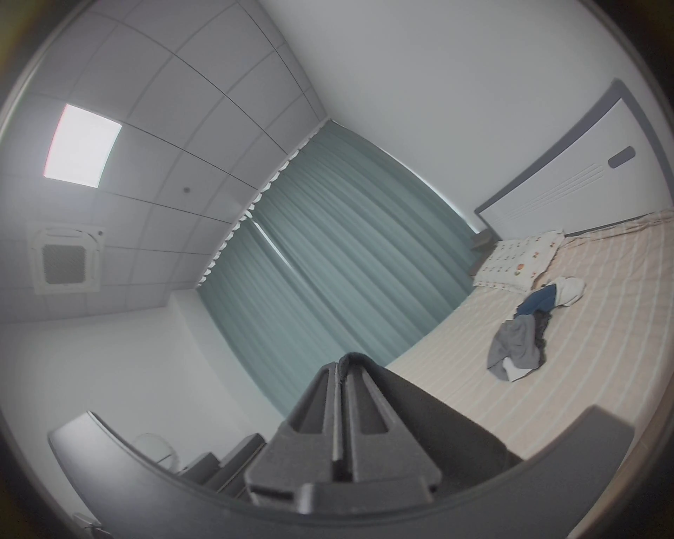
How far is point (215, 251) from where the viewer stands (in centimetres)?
247.0

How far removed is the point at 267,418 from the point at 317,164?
3398 millimetres

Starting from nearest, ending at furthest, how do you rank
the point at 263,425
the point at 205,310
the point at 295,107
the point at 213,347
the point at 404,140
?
the point at 404,140, the point at 295,107, the point at 263,425, the point at 213,347, the point at 205,310

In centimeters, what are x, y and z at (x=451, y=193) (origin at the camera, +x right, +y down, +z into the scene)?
(105.2, -69.7, 141.6)

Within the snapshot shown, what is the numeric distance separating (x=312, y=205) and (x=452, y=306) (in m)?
1.855

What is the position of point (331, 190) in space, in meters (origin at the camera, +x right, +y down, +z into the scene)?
(-0.057, -0.906, 1.963)

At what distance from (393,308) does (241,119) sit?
2.407m

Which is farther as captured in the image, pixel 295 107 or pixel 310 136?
pixel 310 136

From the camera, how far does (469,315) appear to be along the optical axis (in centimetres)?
104.3

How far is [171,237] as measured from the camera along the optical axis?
5.496 ft

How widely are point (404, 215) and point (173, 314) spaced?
348.6 cm

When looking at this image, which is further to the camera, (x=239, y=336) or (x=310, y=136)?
(x=239, y=336)

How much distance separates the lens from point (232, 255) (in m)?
2.389

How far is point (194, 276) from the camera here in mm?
2452

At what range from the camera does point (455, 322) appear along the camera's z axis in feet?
3.772

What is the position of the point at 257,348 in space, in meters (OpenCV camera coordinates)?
(-1.074, 1.069, 2.248)

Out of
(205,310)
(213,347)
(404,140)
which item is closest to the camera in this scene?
(404,140)

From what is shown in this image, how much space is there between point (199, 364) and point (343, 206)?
2.825 m

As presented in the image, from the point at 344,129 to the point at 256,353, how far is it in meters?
3.180

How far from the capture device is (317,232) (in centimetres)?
200.2

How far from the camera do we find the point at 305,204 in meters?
2.051

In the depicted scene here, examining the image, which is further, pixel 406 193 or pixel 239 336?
pixel 239 336

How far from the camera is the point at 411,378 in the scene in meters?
1.007
